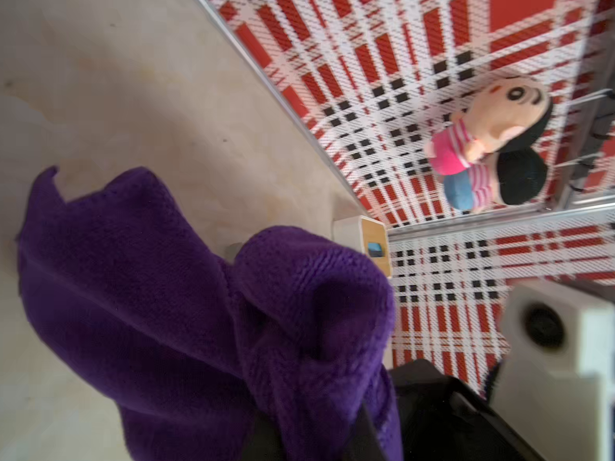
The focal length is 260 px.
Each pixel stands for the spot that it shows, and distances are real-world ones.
point-to-point distance the spot at x=317, y=55–the spot at x=131, y=101 - 303 mm
depth to the spot at x=431, y=253 - 866 mm
nearer of the spot at x=537, y=255 and the spot at x=317, y=55 - the spot at x=317, y=55
